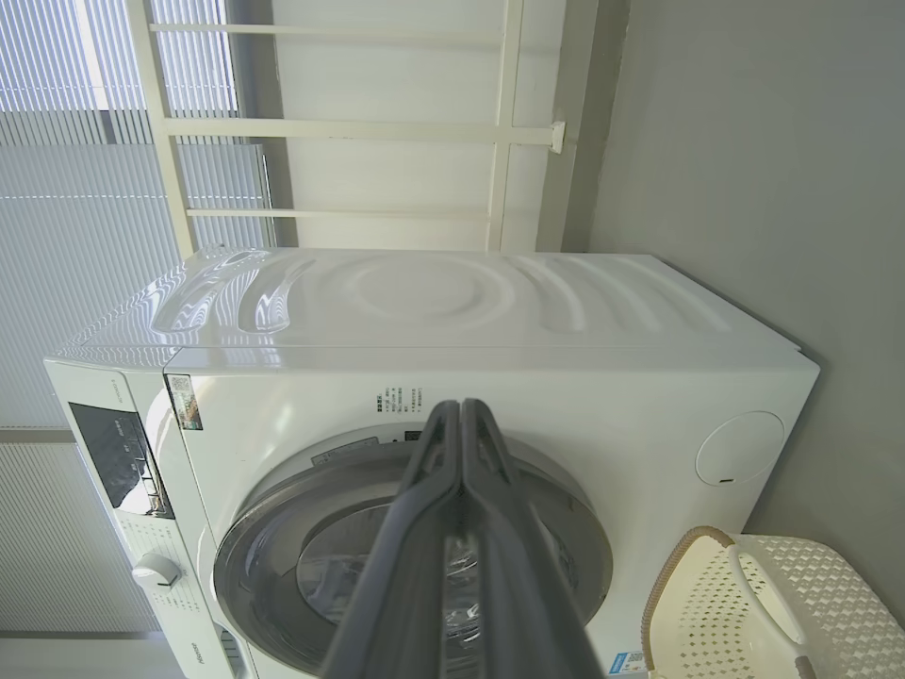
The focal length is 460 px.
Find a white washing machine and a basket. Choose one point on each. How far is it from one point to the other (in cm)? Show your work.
White washing machine: pixel (252, 388), depth ≈ 42.9 cm
Basket: pixel (737, 623), depth ≈ 58.2 cm
Difference in the image plane ≈ 64.3 cm
Depth difference = 58.2 − 42.9 = 15.3 cm
Distance = √(difference in the image plane² + depth difference²) = √(64.3² + 15.3²) = 66.1 cm
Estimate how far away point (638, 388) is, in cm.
45.2
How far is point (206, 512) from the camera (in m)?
0.502
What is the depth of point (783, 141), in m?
0.536
